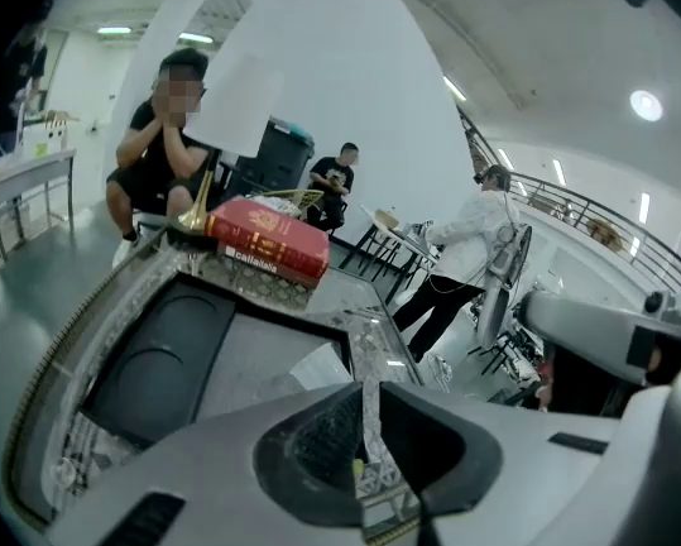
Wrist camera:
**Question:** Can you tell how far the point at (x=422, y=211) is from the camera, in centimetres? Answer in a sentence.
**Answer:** The point at (x=422, y=211) sits 279.4 centimetres from the camera.

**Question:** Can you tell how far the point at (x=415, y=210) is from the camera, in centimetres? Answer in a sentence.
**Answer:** The point at (x=415, y=210) sits 275.2 centimetres from the camera.

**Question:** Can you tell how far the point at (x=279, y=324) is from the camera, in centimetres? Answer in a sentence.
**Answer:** The point at (x=279, y=324) sits 31.4 centimetres from the camera.

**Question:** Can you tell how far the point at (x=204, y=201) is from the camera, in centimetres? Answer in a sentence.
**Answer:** The point at (x=204, y=201) sits 38.3 centimetres from the camera.

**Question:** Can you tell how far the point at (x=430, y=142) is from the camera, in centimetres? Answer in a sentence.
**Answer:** The point at (x=430, y=142) sits 222.4 centimetres from the camera.

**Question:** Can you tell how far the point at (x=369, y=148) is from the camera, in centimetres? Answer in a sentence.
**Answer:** The point at (x=369, y=148) sits 219.2 centimetres from the camera.

